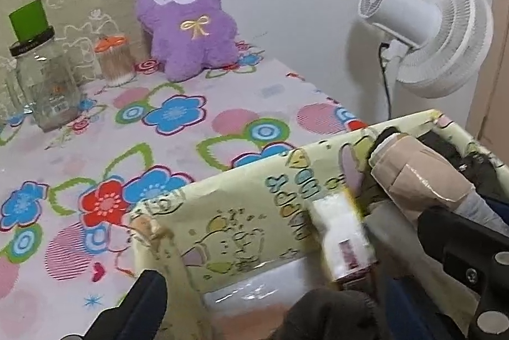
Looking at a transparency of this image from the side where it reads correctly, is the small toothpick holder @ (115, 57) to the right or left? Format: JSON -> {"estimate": "left"}
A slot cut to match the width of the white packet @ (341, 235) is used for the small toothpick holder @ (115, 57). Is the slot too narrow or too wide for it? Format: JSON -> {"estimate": "too narrow"}
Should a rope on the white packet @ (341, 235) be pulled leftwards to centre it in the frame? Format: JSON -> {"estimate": "yes"}
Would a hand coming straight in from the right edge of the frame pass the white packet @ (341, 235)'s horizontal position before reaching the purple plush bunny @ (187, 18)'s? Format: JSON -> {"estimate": "yes"}
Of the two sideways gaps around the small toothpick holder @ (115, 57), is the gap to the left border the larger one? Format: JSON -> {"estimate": "no"}
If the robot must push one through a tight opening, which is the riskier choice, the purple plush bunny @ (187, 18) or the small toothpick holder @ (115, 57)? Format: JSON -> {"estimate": "the purple plush bunny"}
